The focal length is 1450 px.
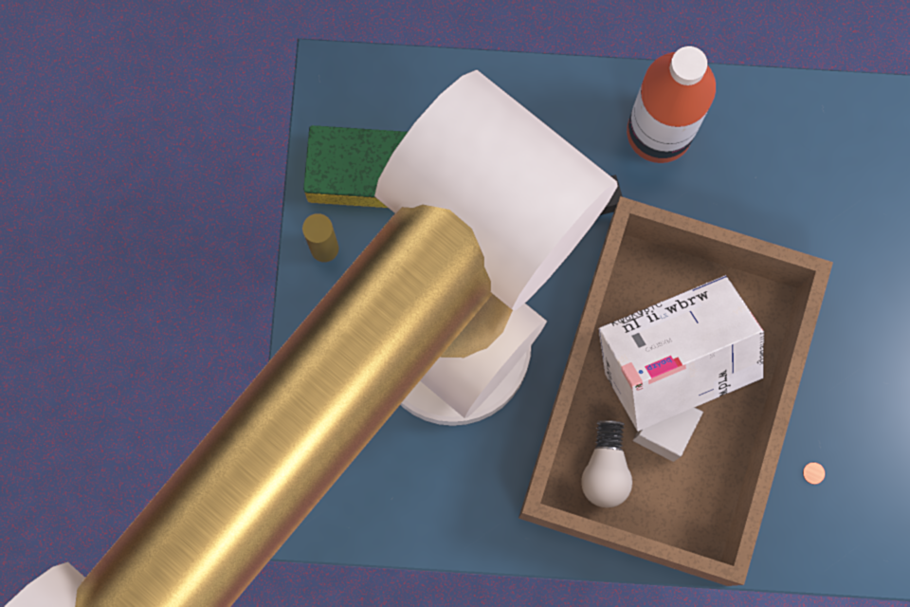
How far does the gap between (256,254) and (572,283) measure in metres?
1.062

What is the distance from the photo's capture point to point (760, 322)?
4.494 feet

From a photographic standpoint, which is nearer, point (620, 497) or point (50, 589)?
point (50, 589)

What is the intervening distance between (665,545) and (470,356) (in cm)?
24.6

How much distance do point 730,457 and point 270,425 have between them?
57.4 centimetres

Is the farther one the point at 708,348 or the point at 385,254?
the point at 708,348

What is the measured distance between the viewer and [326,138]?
1.368 metres

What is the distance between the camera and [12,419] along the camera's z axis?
90.23 inches

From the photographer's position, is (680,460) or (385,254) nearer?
(385,254)

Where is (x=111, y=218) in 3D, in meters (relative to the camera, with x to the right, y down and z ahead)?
(-0.559, -0.138, 2.360)

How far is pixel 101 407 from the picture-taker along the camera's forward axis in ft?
7.534

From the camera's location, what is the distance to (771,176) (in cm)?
140.3

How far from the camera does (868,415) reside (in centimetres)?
135.5

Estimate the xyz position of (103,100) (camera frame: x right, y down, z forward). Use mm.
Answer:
(-581, -337, 2402)

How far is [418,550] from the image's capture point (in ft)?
4.358

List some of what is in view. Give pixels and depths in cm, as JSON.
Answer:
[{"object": "box", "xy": [682, 352], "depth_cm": 124.1}, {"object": "sponge", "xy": [347, 164], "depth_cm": 136.3}]

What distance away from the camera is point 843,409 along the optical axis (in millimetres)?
1356

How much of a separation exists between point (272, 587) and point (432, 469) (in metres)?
0.976
